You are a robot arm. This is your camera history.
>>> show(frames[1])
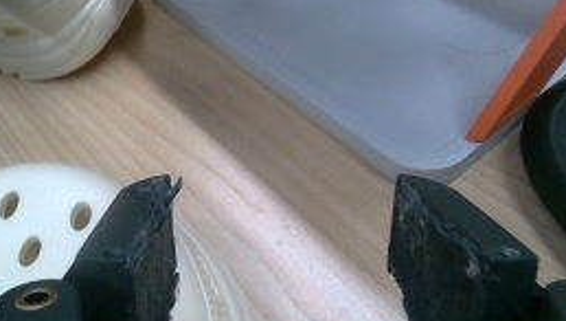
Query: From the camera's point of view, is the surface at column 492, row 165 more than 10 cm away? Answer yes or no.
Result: Yes
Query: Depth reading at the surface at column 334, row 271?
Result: 18.8 cm
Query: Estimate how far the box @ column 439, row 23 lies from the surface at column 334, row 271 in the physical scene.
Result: 14.8 cm
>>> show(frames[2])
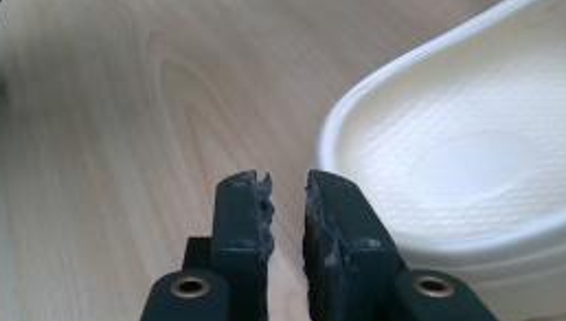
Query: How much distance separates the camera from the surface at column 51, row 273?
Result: 19.2 cm
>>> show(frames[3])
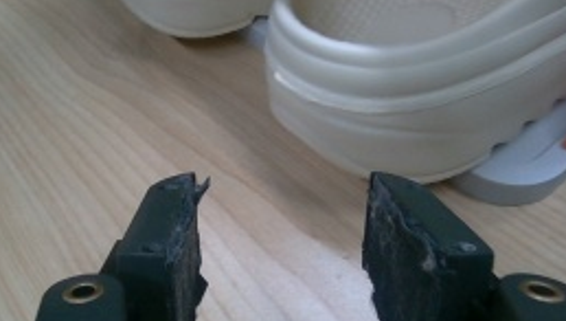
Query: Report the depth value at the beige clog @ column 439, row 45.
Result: 13.4 cm
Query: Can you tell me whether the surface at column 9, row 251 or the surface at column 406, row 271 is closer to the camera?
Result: The surface at column 406, row 271
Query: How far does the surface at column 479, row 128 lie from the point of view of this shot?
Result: 15.4 cm
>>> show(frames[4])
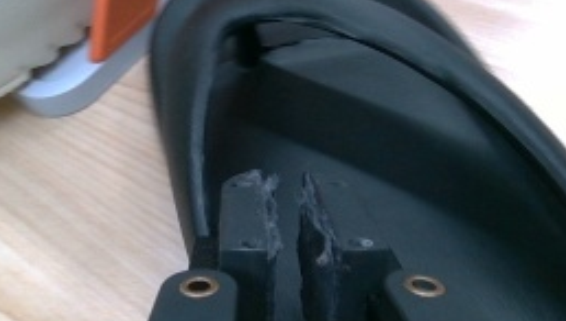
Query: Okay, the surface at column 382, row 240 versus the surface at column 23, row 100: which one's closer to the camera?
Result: The surface at column 382, row 240
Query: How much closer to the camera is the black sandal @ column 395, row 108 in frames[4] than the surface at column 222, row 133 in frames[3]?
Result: 2.9 cm
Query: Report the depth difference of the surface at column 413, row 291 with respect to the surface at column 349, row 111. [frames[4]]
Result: -11.9 cm
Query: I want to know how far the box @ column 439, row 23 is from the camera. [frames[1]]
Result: 25.9 cm
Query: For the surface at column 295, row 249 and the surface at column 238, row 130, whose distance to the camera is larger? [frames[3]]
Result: The surface at column 238, row 130
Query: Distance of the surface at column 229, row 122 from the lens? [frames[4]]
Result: 19.0 cm
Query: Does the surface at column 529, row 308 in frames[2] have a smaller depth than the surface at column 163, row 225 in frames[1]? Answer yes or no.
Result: No
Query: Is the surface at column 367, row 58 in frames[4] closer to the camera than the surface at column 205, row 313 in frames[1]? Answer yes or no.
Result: No
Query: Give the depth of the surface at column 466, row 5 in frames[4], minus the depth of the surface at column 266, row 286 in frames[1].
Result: 3.6 cm
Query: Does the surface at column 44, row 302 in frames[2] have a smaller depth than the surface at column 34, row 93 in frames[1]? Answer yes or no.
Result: Yes
